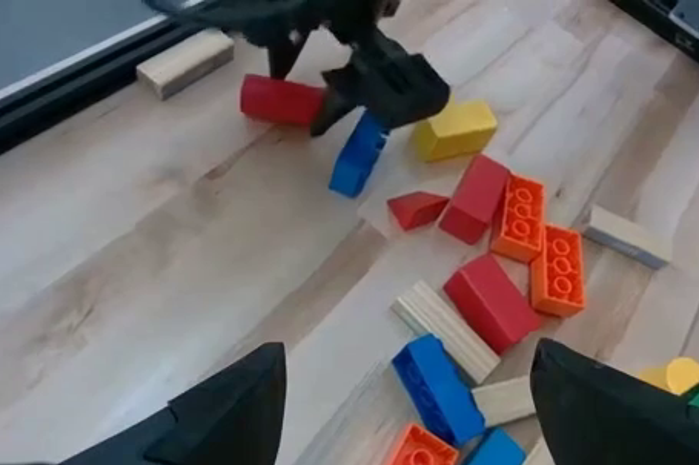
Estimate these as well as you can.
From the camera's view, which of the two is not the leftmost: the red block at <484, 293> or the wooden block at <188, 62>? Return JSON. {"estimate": "the red block"}
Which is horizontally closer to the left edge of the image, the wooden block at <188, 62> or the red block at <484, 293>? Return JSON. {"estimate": "the wooden block"}
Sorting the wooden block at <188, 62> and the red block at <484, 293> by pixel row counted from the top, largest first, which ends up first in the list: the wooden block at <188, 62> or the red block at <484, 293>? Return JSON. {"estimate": "the red block"}
